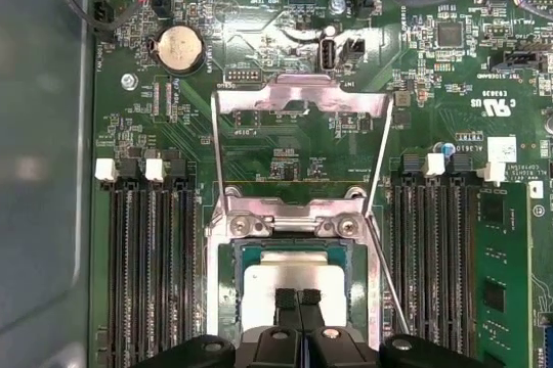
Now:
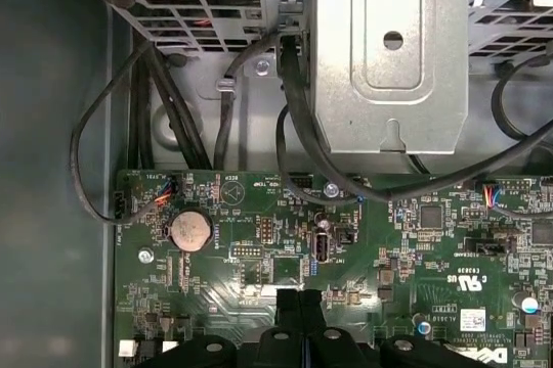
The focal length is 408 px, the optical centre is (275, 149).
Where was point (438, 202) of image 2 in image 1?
[457, 19]
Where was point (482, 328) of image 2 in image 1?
[513, 159]
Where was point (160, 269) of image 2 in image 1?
[145, 97]
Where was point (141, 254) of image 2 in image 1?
[124, 78]
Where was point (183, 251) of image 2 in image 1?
[172, 76]
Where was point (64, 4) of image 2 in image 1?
out of view
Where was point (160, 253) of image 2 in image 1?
[145, 78]
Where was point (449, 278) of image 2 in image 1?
[472, 102]
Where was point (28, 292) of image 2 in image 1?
out of view
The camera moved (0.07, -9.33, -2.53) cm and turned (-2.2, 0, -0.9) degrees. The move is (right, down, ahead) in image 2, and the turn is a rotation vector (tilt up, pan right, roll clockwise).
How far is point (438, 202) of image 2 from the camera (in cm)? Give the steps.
In image 1: (457, 19)
Lens distortion: small
Corrected for the turn = (457, 19) rotated by (2.2, 0, 0.9) degrees = (462, 4)
Parallax in y = 4 − 202 = -198 px
Pixels from centre = 4 − 149 = -145 px
Depth = (focal length × move down − pixels from centre × move ahead) ÷ parallax = (408 × (-9.33) − (-145) × (-2.53)) ÷ (-198) = (-3806.64 − 366.85) ÷ (-198) = -4173.49 ÷ (-198) = 21.1 cm
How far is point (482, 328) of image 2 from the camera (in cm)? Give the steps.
In image 1: (513, 159)
Lens distortion: small
Corrected for the turn = (513, 159) rotated by (2.2, 0, 0.9) degrees = (513, 147)
Parallax in y = 147 − 328 = -181 px
Pixels from centre = 147 − 149 = -2 px
Depth = (focal length × move down − pixels from centre × move ahead) ÷ parallax = (408 × (-9.33) − (-2) × (-2.53)) ÷ (-181) = (-3806.64 − 5.06) ÷ (-181) = -3811.7 ÷ (-181) = 21.1 cm
